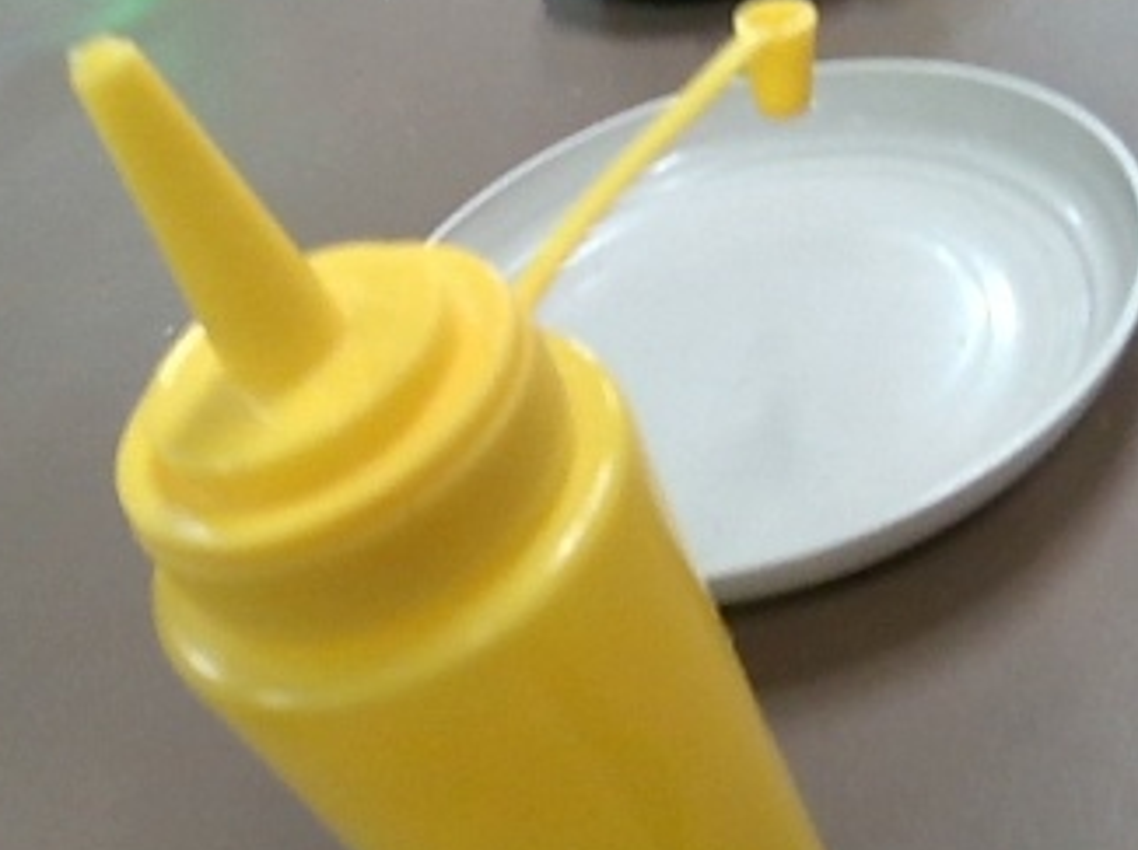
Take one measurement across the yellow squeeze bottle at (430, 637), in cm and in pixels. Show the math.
Real span ≈ 4.3 cm
Edge pixels: (280, 776), (640, 444)
Span in pixels = √((640 - 280)² + (776 - 444)²) = 490 px
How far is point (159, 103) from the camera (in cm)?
10.1
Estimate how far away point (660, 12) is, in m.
0.52
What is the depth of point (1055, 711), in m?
0.24
